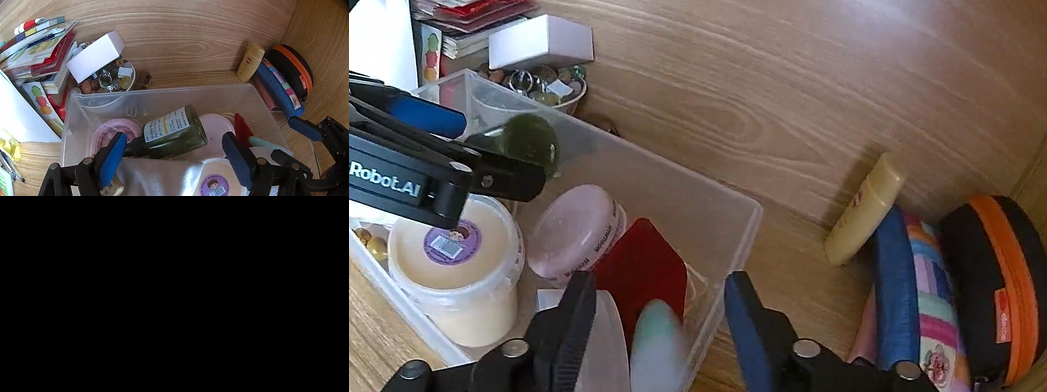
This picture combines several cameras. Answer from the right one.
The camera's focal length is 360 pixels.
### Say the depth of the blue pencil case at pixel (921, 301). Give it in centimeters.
That's 17.4cm.

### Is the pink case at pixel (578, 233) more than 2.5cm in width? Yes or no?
Yes.

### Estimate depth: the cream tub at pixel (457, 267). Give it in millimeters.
135mm from the camera.

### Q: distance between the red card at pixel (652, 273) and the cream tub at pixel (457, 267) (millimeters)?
96mm or so.

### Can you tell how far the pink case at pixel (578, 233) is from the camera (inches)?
6.9in, roughly.

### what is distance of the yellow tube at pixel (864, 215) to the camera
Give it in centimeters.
The yellow tube at pixel (864, 215) sits about 24.5cm away.

